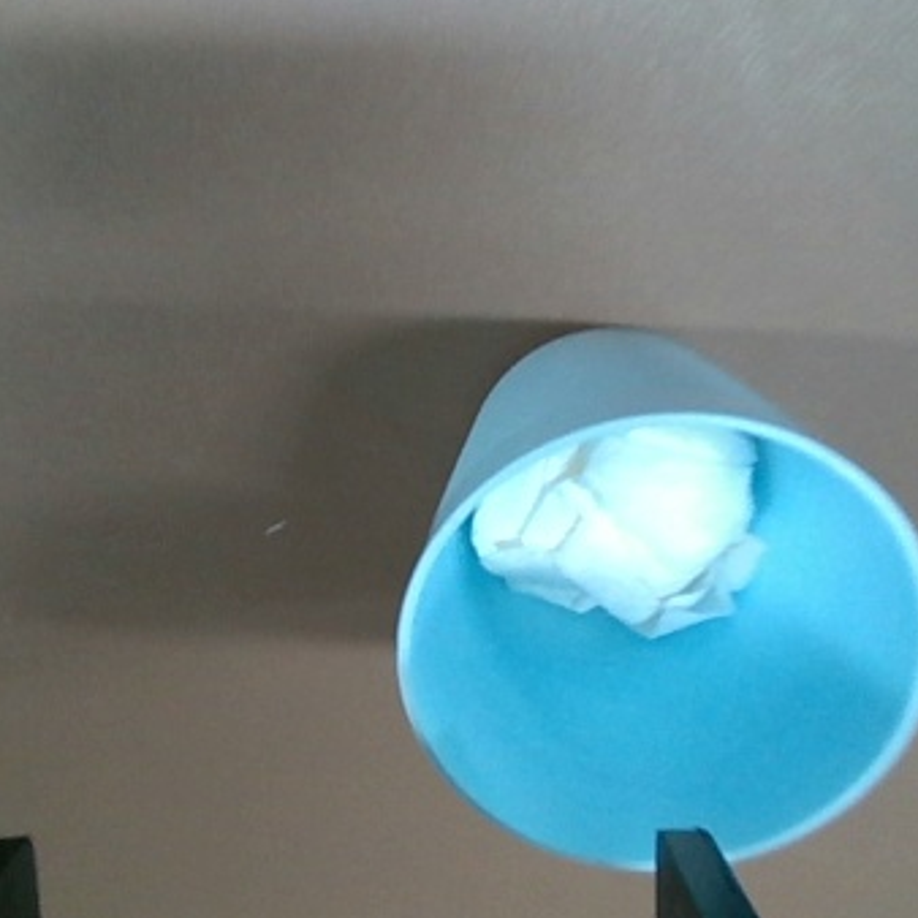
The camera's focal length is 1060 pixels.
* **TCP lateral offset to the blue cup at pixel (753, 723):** 69 mm right.
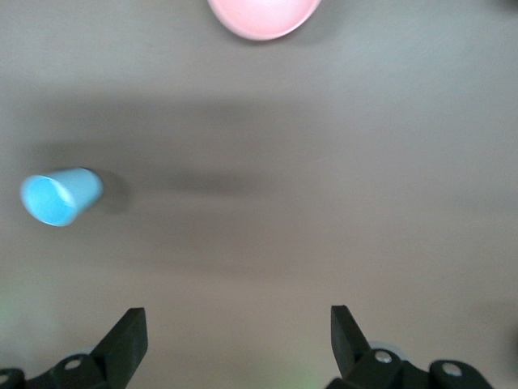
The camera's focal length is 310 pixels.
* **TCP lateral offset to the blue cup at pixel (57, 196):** 300 mm left.
